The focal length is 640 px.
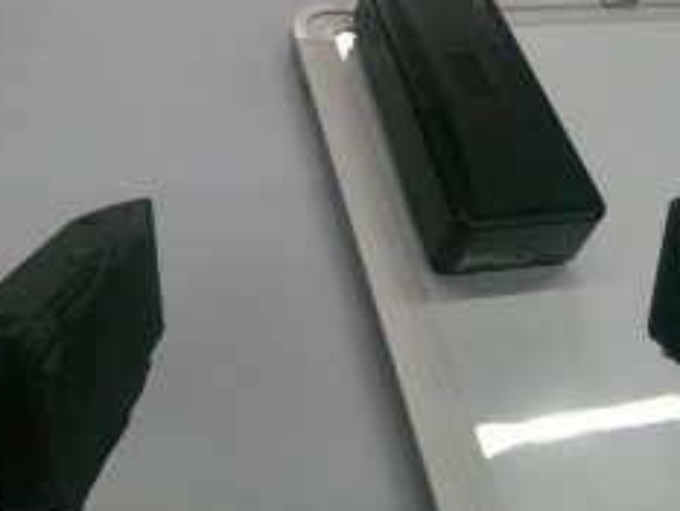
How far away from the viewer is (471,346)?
0.622 ft

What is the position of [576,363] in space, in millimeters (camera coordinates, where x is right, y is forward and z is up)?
(71, 191, -32)

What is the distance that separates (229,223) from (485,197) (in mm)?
84

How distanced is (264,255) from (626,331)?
0.12 meters

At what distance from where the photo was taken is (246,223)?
0.21 metres

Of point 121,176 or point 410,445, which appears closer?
point 410,445

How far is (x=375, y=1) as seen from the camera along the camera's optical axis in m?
0.23

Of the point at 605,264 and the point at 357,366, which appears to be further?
the point at 605,264

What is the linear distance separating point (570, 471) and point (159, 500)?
0.11 metres

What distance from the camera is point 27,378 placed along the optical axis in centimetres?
6.5

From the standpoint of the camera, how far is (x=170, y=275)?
19.6 cm

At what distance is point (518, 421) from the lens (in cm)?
17.8

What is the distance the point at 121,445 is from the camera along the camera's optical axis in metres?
0.17

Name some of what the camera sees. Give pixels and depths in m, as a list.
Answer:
- bare worktop (16,94): 0.231 m
- eraser (474,115): 0.200 m

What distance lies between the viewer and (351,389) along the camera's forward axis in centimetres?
18.3

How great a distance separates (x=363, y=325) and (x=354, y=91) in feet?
0.31

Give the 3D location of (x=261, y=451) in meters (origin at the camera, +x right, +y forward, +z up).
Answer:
(-0.021, 0.170, -0.052)

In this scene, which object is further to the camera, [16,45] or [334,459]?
[16,45]
